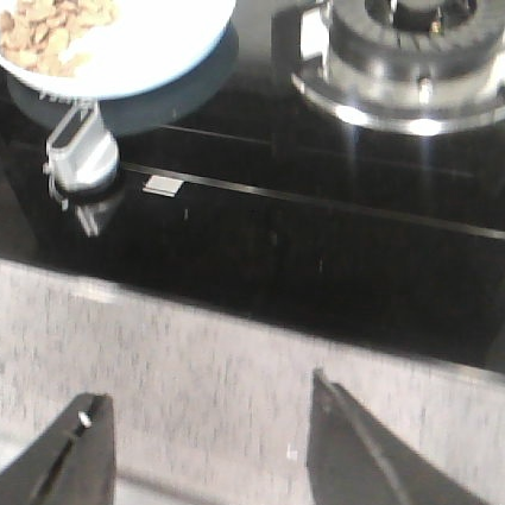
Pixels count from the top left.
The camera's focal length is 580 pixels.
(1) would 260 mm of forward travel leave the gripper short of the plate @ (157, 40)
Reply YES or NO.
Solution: YES
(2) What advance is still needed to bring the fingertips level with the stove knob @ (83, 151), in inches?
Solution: around 9.4 in
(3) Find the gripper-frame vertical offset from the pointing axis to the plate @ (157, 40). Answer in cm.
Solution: up by 7.8 cm
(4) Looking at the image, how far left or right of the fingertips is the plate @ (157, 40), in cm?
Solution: left by 3.4 cm
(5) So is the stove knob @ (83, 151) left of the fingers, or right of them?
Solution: left
